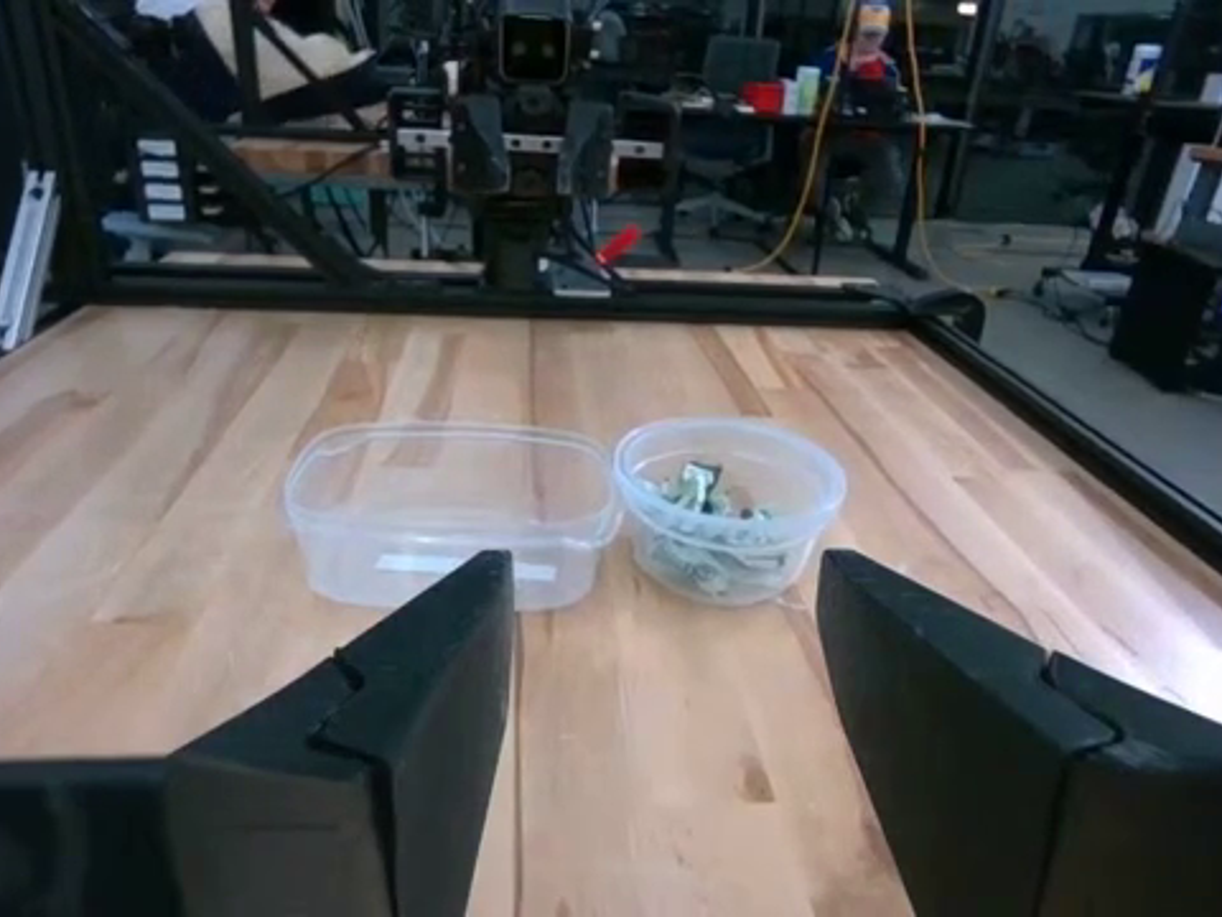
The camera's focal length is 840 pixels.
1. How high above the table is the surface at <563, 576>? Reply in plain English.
It's 1.7cm up.
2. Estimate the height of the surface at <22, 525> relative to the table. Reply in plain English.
Its height is 0.0cm.
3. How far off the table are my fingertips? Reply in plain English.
The drop is 16.3cm.
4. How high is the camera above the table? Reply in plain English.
It's 23.0cm up.
